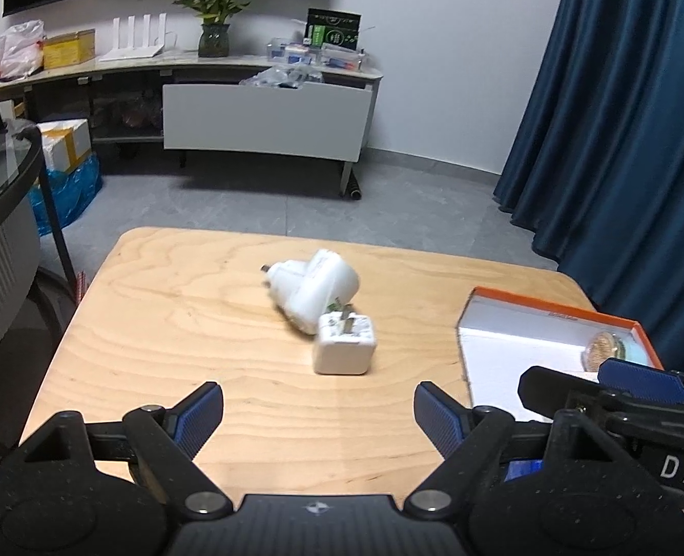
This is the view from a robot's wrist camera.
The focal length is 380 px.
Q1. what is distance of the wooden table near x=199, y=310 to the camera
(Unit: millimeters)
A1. about 292 mm

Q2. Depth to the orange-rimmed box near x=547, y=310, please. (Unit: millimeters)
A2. about 312 mm

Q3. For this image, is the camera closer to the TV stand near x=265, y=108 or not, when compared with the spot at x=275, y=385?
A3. nope

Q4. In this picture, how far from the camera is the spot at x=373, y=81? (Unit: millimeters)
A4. about 1028 mm

